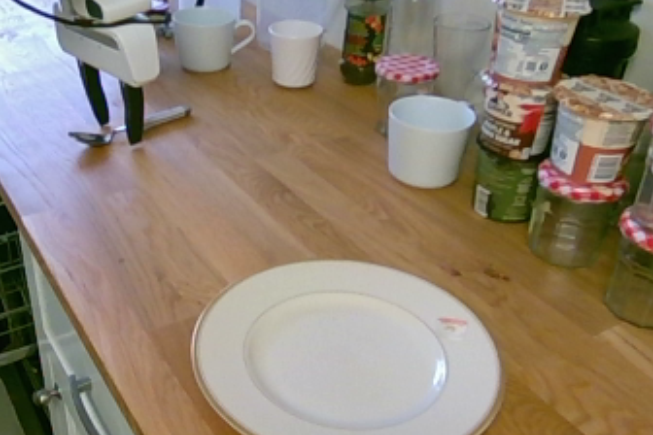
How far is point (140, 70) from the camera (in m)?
0.88
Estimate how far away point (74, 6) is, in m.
0.88
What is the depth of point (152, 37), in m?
0.88
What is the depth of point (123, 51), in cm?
86.4
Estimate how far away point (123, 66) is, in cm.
89.1
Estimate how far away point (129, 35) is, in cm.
86.1
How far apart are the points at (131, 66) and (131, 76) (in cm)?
1.3
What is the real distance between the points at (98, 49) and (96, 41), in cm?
1.0
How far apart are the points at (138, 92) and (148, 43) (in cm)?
8.0
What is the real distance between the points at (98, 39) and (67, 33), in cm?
8.6
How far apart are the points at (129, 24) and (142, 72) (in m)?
0.06
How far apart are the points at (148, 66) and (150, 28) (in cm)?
4.4
